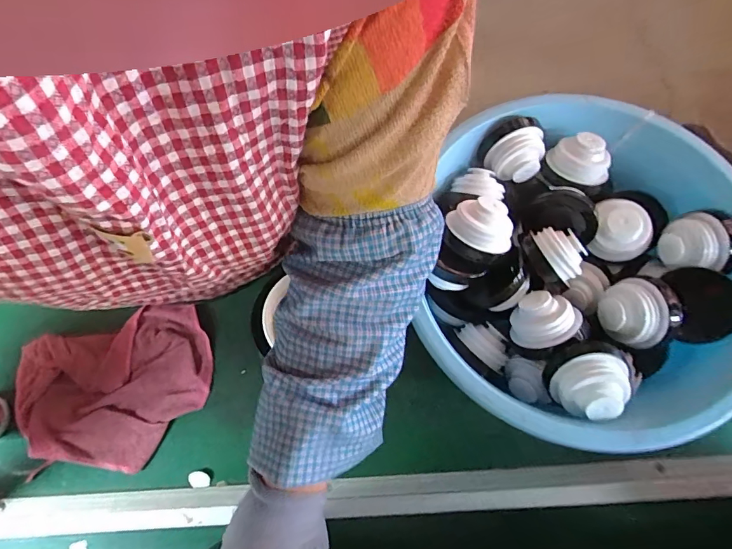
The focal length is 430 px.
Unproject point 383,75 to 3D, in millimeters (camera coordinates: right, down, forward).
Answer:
(9, -100, 214)

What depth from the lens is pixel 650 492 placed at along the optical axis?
0.508 metres

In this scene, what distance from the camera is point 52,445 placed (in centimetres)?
49.0

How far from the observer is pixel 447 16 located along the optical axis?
0.713ft

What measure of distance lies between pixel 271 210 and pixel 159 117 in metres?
0.090

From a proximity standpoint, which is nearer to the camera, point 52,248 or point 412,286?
point 52,248

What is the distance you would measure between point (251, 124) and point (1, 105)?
0.328 ft

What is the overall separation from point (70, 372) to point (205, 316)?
0.565ft

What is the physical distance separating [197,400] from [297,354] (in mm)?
265

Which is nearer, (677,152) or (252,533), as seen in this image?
(252,533)

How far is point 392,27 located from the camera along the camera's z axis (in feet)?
0.649

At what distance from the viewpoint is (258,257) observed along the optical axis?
0.308 meters

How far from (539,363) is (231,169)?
364 millimetres

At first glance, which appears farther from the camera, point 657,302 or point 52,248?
point 657,302

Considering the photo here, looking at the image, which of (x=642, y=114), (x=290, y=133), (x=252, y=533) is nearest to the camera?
(x=290, y=133)

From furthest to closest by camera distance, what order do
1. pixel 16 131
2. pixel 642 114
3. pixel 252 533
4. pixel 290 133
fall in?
1. pixel 642 114
2. pixel 252 533
3. pixel 290 133
4. pixel 16 131

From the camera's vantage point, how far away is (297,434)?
12.12 inches

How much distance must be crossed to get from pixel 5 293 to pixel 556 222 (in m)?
0.501

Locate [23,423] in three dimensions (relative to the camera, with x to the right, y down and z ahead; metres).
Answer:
(-0.415, 0.180, 0.506)

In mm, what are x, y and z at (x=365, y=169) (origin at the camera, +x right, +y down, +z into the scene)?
(-1, -62, 250)

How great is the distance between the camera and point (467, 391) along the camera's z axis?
0.396 meters

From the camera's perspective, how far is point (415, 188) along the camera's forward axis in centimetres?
28.5

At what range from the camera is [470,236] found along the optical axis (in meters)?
0.436
